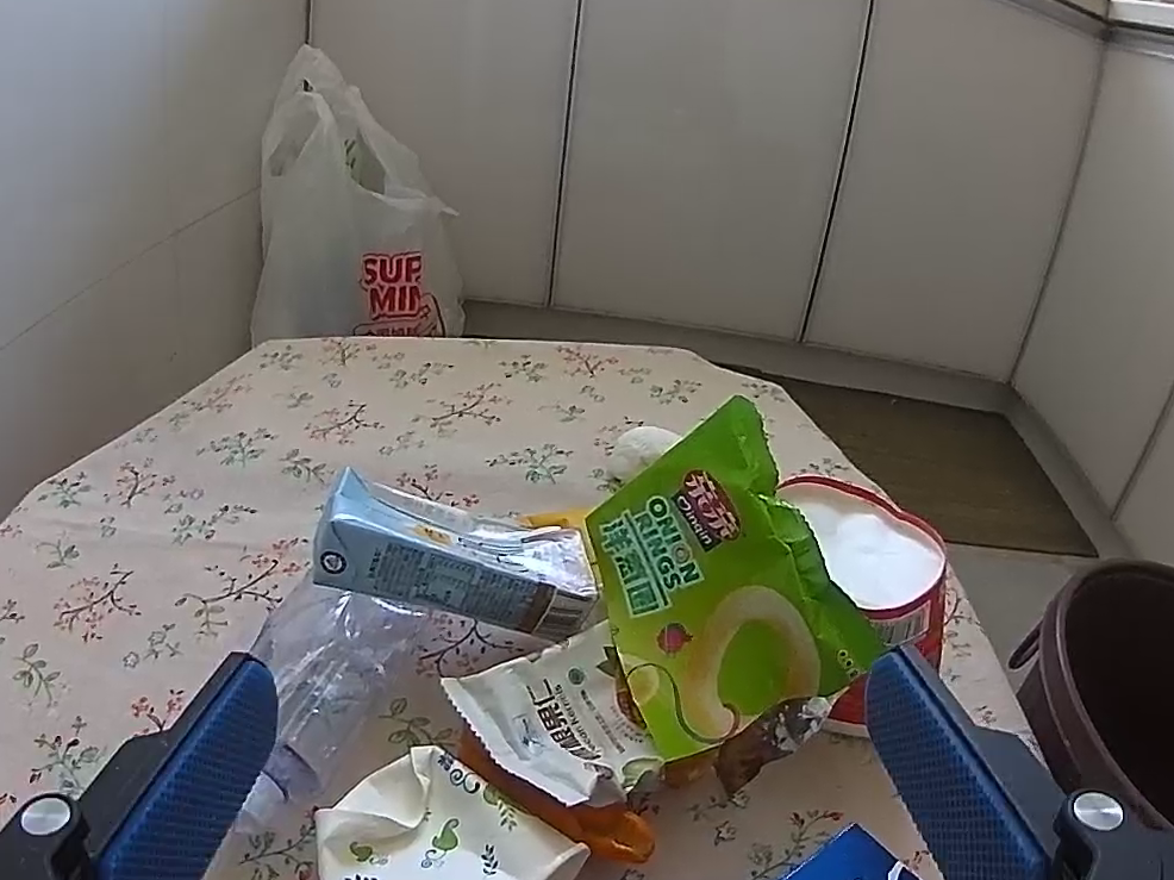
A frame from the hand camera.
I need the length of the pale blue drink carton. 12.1 centimeters
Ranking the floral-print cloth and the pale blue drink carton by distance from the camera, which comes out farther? The floral-print cloth
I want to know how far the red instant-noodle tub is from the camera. 27.7 centimeters
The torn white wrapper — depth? 27.6 centimeters
